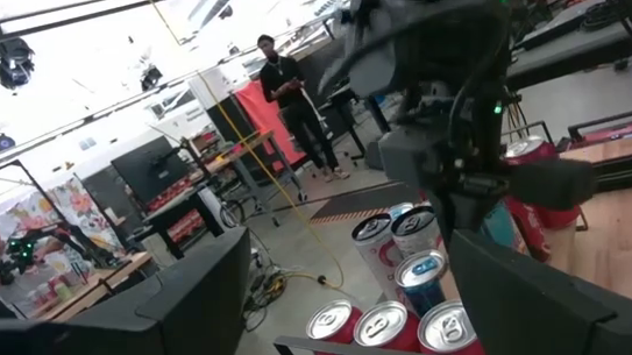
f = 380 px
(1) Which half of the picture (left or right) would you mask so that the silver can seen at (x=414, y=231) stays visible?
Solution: left
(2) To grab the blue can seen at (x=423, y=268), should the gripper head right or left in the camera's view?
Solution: right
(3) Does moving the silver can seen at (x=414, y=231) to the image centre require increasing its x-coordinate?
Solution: no
